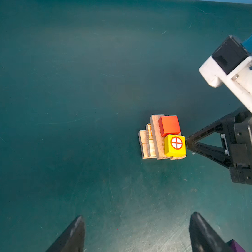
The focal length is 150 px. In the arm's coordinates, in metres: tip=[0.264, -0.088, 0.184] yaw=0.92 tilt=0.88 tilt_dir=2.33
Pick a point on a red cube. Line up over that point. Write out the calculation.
Red cube: at (169, 125)
Spot straight below the gripper: (114, 208)
Error right in the picture ≈ 0.080 m
Error up in the picture ≈ 0.119 m
Picture right, in the arm's axes = (cos(yaw), sin(yaw)) = (cos(0.92), sin(0.92)) = (0.606, 0.796)
Picture up, in the arm's axes = (-sin(yaw), cos(yaw)) = (-0.796, 0.606)
Move = error right × picture right + error up × picture up = 0.080 × (0.606, 0.796) + 0.119 × (-0.796, 0.606) = (-0.046, 0.136) m
Goal = tip + move = (0.264, -0.088) + (-0.046, 0.136) = (0.218, 0.048) m
Distance to move = √((-0.046)² + 0.136²) = 0.144 m
Lined up before moving (within 0.02 m)? 0.144 ≥ 0.02, so no
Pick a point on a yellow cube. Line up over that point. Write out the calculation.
Yellow cube: at (175, 145)
Spot straight below the gripper: (114, 208)
Error right in the picture ≈ 0.086 m
Error up in the picture ≈ 0.085 m
Picture right, in the arm's axes = (cos(yaw), sin(yaw)) = (cos(0.92), sin(0.92)) = (0.606, 0.796)
Picture up, in the arm's axes = (-sin(yaw), cos(yaw)) = (-0.796, 0.606)
Move = error right × picture right + error up × picture up = 0.086 × (0.606, 0.796) + 0.085 × (-0.796, 0.606) = (-0.016, 0.120) m
Goal = tip + move = (0.264, -0.088) + (-0.016, 0.120) = (0.248, 0.032) m
Distance to move = √((-0.016)² + 0.120²) = 0.121 m
Lined up before moving (within 0.02 m)? 0.121 ≥ 0.02, so no
